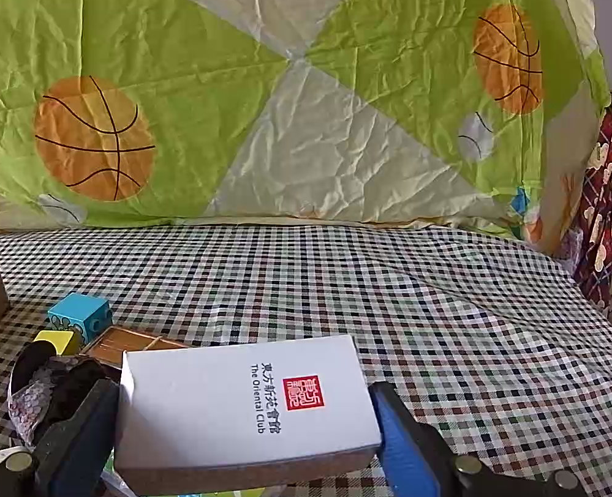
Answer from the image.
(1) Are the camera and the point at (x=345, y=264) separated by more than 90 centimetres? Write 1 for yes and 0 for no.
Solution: 0
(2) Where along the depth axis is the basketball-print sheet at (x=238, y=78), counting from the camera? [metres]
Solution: About 0.383 metres
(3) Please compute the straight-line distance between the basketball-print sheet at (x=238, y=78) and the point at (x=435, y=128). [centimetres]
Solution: About 24.7 centimetres
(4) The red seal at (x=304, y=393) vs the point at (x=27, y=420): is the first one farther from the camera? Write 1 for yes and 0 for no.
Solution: 0
